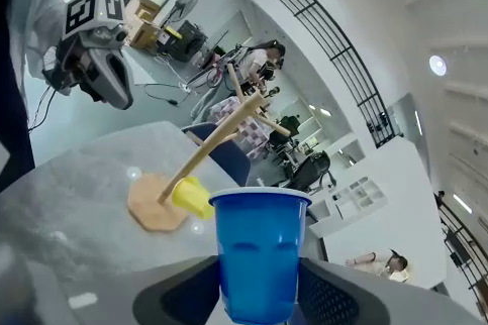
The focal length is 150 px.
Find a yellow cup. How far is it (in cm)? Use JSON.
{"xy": [190, 195], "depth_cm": 28.0}
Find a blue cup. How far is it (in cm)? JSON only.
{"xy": [259, 222], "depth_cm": 8.1}
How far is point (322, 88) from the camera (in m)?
3.95
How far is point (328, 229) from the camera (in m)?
3.49
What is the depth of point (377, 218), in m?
2.87
